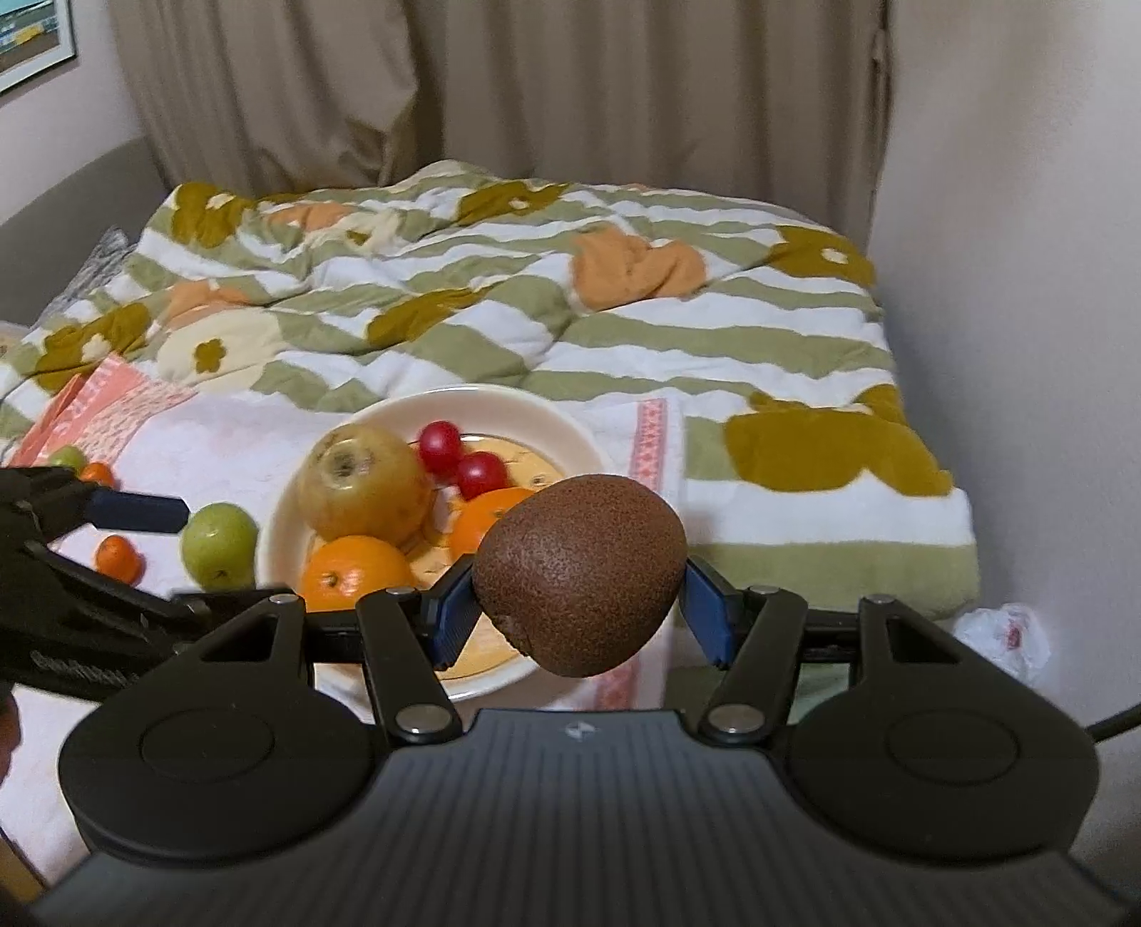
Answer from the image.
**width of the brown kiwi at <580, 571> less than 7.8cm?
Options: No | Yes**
Yes

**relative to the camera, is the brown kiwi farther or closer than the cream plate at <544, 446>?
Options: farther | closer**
closer

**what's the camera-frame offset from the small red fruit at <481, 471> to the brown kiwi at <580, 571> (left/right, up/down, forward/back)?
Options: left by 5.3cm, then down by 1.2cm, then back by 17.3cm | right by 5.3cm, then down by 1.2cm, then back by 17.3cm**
right by 5.3cm, then down by 1.2cm, then back by 17.3cm

